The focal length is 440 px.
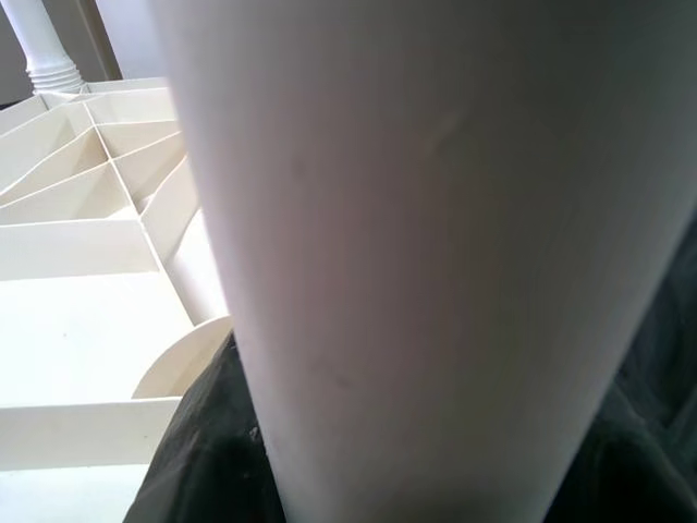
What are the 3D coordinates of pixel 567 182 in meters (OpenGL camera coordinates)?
(0.022, 0.007, -0.043)

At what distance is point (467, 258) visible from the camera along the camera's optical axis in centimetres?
4.7

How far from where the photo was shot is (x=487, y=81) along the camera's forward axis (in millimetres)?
39

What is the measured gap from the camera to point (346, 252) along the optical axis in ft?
0.157

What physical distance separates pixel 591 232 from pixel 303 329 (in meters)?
0.034

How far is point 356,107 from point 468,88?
0.010 metres

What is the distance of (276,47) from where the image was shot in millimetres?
41

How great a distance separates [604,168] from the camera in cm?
4.3

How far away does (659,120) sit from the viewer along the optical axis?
1.64 inches

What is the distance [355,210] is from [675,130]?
0.105 feet

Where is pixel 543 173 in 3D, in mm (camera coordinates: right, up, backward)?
(19, 8, -43)

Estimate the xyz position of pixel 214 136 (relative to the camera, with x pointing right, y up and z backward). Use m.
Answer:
(-0.015, 0.013, -0.048)

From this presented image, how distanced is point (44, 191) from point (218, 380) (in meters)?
0.287

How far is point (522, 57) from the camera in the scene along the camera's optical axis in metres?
0.038

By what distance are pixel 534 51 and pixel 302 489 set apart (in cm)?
5.9

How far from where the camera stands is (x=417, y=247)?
0.046 meters

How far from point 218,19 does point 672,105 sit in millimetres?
43

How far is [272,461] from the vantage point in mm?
61
